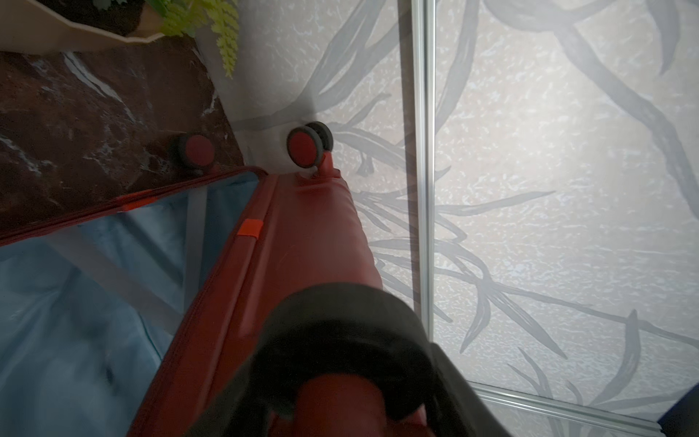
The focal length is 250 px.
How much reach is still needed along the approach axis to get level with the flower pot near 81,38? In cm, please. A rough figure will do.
15 centimeters.
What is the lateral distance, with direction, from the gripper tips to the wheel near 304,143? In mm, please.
66 millimeters to the left.
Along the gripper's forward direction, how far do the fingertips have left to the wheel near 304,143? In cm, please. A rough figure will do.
32 centimeters.
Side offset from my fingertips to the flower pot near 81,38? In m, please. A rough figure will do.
0.19 meters to the left.
